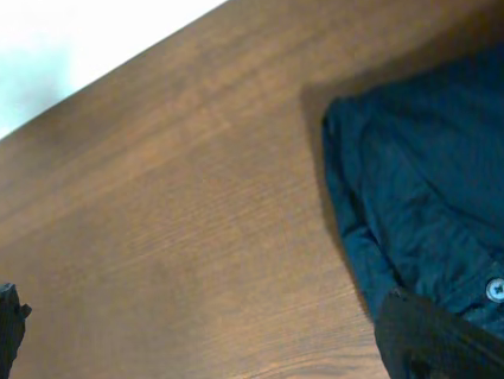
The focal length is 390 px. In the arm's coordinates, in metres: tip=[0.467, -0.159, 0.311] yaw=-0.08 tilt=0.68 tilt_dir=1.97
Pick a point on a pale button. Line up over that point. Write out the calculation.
Pale button: pixel (499, 290)
Where the gripper would land: (310, 247)
Error right in the picture ≈ 0.156 m
Error up in the picture ≈ -0.033 m
Picture right, in the arm's axes = (cos(yaw), sin(yaw)) = (cos(-0.08), sin(-0.08)) = (0.997, -0.080)
Picture up, in the arm's axes = (-sin(yaw), cos(yaw)) = (0.080, 0.997)
Move = error right × picture right + error up × picture up = 0.156 × (0.997, -0.080) + (-0.033) × (0.080, 0.997) = (0.153, -0.045) m
Goal = tip + move = (0.467, -0.159) + (0.153, -0.045) = (0.620, -0.204) m
Length of the move = √(0.153² + (-0.045)²) = 0.159 m
Already lined up (within 0.02 m)? 0.159 ≥ 0.02, so no
